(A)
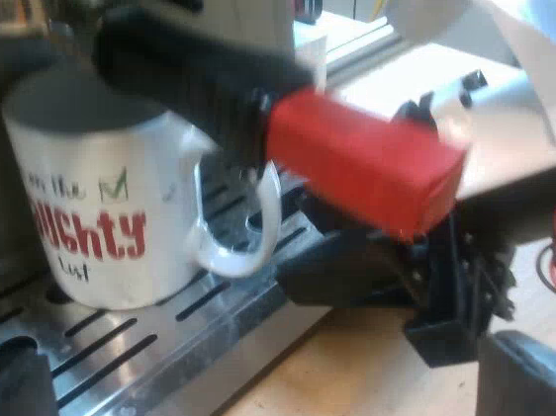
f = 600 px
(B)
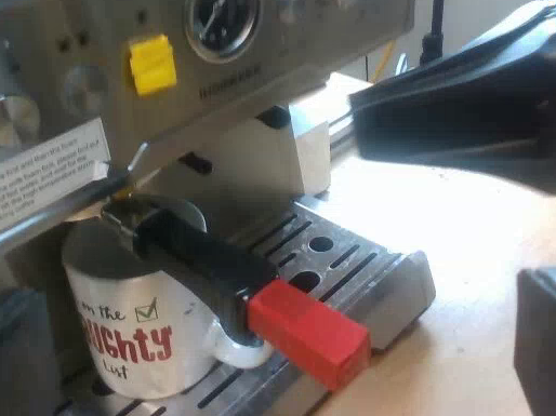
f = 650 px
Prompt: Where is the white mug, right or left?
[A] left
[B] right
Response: A

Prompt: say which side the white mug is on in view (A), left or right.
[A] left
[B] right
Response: A

